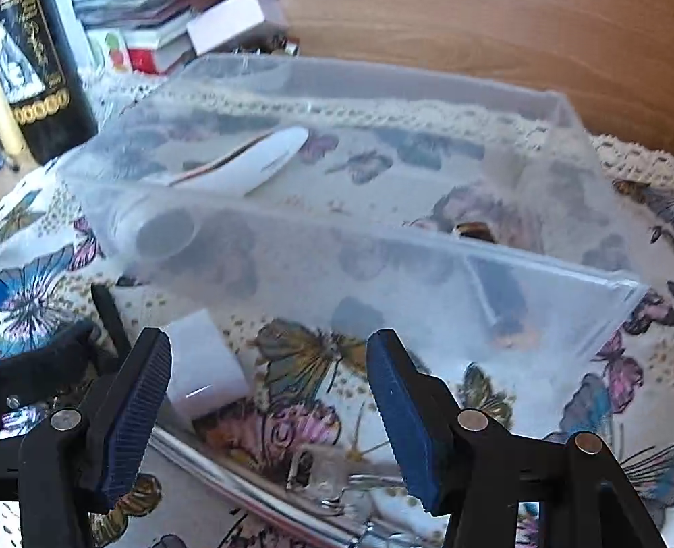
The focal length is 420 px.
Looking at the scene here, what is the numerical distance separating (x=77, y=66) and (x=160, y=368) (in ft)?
1.097

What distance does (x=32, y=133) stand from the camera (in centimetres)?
27.6

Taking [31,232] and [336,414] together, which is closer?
[336,414]

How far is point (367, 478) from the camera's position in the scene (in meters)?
0.149

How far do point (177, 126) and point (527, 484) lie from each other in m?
0.341

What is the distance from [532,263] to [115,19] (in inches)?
13.77

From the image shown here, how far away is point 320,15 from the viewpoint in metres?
0.344

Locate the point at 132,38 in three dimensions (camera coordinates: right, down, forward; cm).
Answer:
(-16.9, -20.2, 28.3)

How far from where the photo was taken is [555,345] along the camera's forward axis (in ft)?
0.533

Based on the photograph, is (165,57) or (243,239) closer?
(243,239)

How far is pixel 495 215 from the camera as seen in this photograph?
0.832 feet

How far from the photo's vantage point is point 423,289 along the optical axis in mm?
155

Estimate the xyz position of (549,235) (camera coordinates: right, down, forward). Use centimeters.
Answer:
(13.8, -2.1, 24.3)

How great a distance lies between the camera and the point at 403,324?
0.178 meters

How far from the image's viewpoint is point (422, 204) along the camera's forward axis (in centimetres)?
25.9

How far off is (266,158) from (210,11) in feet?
0.546

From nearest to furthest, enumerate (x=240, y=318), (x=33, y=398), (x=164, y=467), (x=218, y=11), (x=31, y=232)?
(x=33, y=398) < (x=164, y=467) < (x=240, y=318) < (x=31, y=232) < (x=218, y=11)

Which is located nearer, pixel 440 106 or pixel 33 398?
pixel 33 398

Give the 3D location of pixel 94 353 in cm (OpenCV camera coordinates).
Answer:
(-11.3, 4.0, 17.2)

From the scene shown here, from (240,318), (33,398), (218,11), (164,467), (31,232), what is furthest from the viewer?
(218,11)

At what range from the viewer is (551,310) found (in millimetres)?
144

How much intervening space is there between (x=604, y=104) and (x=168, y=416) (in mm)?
448

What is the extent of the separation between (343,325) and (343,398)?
1.34 inches
